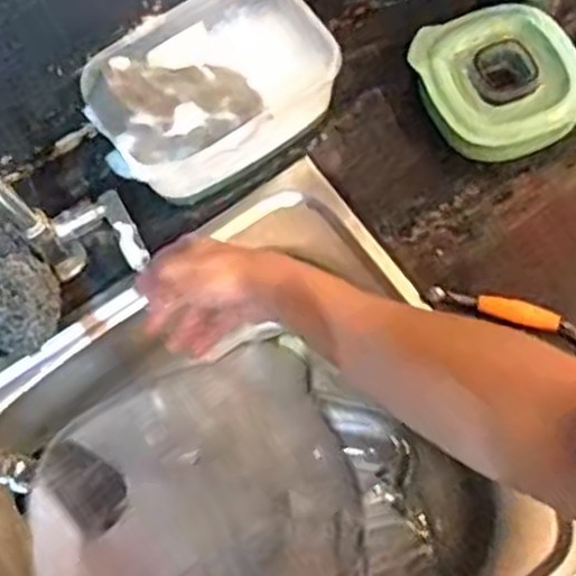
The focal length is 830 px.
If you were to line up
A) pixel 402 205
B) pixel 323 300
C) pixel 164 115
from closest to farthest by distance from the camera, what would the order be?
pixel 323 300, pixel 164 115, pixel 402 205

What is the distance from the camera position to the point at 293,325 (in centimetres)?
55.9

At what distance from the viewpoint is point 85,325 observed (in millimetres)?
706

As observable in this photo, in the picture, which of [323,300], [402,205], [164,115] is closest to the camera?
[323,300]

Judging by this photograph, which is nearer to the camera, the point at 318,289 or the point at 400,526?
the point at 318,289

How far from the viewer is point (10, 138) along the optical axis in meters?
0.716

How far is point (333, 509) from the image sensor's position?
690 mm

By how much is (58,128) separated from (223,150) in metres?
0.172

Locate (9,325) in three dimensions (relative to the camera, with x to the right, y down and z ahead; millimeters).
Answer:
(-222, 30, 670)

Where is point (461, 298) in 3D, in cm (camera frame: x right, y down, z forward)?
(14.2, 0.9, 67.9)

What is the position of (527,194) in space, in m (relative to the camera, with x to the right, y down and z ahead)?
(0.207, -0.081, 0.709)

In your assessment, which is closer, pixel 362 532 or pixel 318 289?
pixel 318 289

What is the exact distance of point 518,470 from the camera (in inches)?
17.03

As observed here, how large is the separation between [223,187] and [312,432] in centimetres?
22.8

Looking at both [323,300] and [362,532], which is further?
[362,532]

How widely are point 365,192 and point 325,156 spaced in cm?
5.1

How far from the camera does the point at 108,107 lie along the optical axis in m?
0.655

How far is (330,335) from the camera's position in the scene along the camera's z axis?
20.99 inches

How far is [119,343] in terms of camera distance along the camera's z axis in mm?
707

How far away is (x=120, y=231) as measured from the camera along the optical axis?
2.221 ft

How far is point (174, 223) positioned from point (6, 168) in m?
0.157

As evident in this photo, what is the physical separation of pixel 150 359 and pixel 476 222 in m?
0.303

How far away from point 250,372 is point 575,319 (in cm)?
27.3
